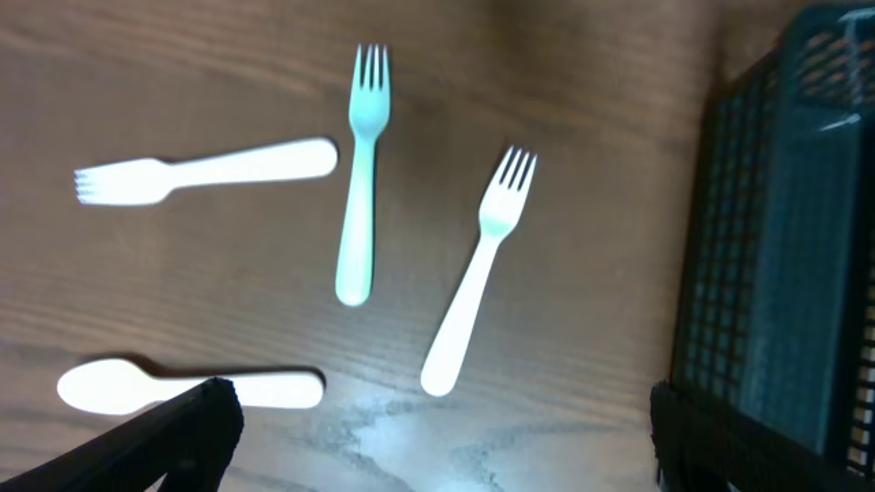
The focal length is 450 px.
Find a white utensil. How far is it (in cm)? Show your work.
Location: (134, 182)
Opposite edges: (76, 191), (336, 154)
Span in pixels = √((336 - 76)² + (191 - 154)²) = 263 px
Actual span ≈ 17.1 cm
Depth = focal length · actual span / span in pixels = 450 · 17.1 / 263 = 29.3 cm
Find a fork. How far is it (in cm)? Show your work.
Location: (506, 196)
Opposite edges: (434, 396), (521, 150)
Span in pixels = √((521 - 434)² + (396 - 150)²) = 261 px
Actual span ≈ 16.7 cm
Depth = focal length · actual span / span in pixels = 450 · 16.7 / 261 = 28.8 cm
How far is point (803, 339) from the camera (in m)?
0.280
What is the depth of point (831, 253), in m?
0.280
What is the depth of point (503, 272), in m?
0.285
